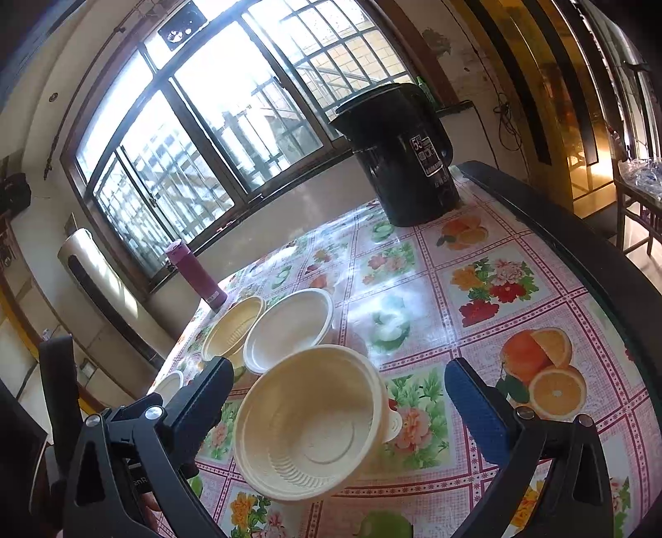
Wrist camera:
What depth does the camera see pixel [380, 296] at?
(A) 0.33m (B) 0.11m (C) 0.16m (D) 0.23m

A

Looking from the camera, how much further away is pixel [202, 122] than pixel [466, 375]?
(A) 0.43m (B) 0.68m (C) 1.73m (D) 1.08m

D

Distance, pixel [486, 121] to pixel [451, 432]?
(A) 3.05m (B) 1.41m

B

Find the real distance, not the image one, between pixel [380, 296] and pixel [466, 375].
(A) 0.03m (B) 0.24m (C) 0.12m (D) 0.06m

B

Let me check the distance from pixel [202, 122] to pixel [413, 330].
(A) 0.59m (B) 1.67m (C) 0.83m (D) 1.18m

B

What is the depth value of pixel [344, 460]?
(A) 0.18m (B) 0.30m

A

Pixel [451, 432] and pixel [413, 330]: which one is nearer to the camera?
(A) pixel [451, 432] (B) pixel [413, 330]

A

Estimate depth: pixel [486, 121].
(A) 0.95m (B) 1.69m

A

